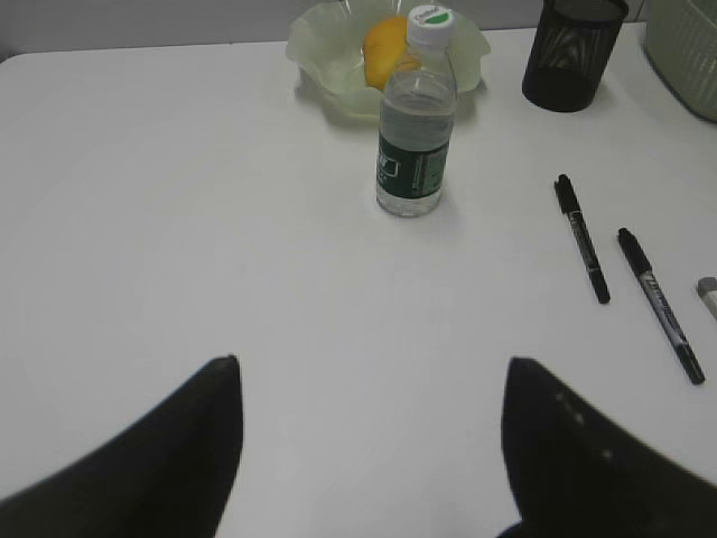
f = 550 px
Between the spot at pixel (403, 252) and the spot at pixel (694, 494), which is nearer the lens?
The spot at pixel (694, 494), by the look of it.

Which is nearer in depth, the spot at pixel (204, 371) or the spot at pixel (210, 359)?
I'd say the spot at pixel (204, 371).

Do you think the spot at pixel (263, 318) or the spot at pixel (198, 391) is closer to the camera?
The spot at pixel (198, 391) is closer to the camera.

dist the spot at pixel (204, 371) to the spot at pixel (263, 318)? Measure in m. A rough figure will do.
Around 0.31m.

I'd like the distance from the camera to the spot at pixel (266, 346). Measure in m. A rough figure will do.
Looks like 0.40m.

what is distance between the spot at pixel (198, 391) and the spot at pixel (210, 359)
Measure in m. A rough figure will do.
approx 0.31m

